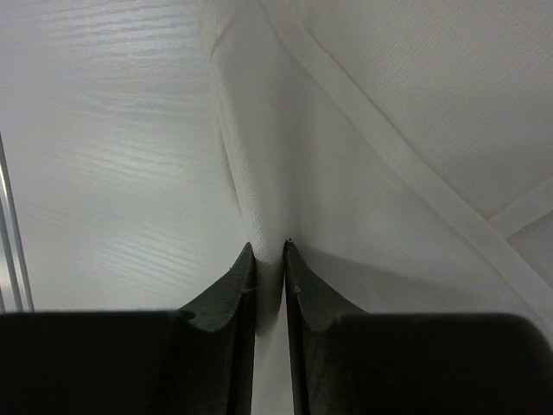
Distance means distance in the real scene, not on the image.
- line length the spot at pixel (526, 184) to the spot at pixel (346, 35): 3.0 inches.
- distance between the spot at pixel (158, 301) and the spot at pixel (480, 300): 6.6 inches.
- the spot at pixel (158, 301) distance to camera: 8.0 inches.
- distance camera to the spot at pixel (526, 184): 4.1 inches.
